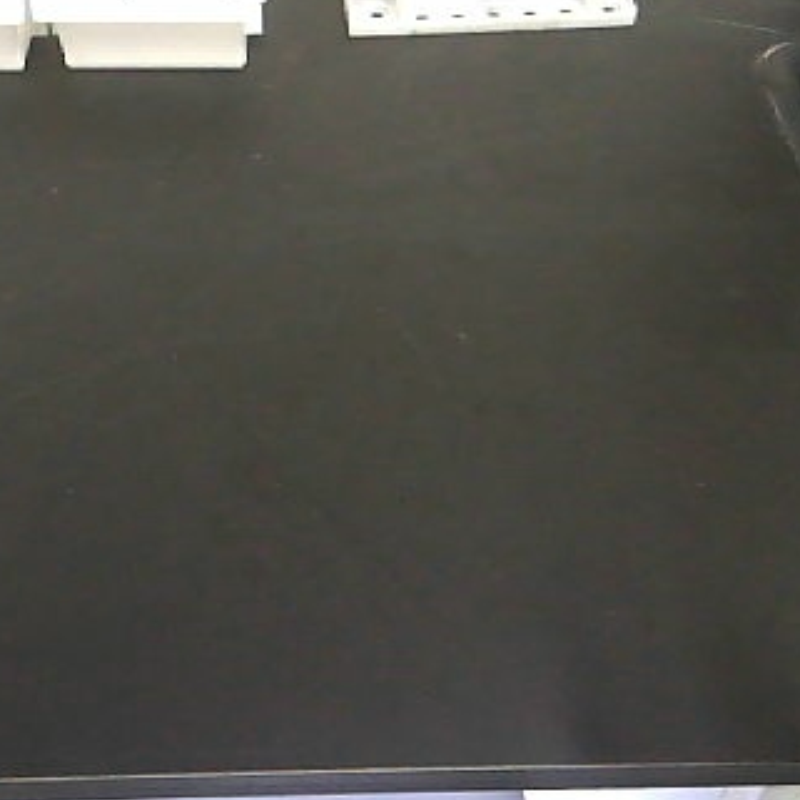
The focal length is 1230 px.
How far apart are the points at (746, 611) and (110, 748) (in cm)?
31.2
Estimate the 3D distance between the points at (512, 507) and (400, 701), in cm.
12.8
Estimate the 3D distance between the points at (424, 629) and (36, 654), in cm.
18.7
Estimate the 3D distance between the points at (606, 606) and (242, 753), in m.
0.19
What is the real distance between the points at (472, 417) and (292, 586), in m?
0.14
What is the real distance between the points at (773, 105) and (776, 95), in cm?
0.7
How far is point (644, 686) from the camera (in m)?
0.58
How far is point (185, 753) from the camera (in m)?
0.55
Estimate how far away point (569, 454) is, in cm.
66.0
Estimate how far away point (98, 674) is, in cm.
58.0
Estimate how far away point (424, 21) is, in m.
0.92
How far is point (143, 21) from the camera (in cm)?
84.7
